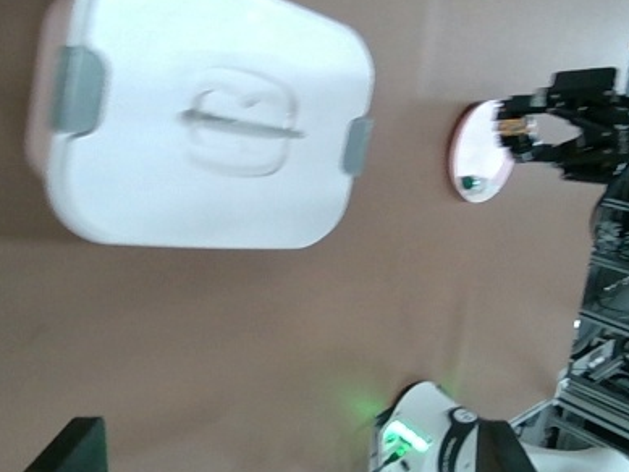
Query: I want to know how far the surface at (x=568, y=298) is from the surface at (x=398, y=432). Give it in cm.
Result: Roughly 66.7 centimetres in a straight line.
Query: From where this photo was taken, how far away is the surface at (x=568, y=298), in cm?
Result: The surface at (x=568, y=298) sits about 153.2 centimetres away.
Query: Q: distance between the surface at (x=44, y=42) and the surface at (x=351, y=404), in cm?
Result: Around 73.9 centimetres, point to point.
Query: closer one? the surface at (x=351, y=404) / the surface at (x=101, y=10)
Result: Going with the surface at (x=101, y=10).
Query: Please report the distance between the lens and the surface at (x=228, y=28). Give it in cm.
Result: About 54.4 centimetres.
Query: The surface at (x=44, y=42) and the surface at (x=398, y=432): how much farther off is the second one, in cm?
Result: Close to 54.2 centimetres.
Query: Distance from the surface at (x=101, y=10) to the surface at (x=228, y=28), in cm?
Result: Roughly 11.6 centimetres.
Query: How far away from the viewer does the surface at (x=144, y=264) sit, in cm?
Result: I'd estimate 72.9 centimetres.
